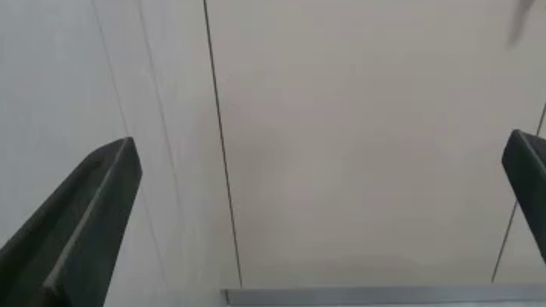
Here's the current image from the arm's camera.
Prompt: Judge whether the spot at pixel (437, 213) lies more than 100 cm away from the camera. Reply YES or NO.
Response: NO

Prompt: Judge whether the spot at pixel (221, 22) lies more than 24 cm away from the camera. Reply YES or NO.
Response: YES

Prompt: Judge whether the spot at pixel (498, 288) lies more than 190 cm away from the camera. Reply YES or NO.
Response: NO

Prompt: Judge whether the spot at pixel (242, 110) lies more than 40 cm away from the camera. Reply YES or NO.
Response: YES

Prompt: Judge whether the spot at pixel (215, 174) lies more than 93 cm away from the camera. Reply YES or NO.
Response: NO

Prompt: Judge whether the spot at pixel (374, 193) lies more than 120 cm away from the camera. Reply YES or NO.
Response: NO

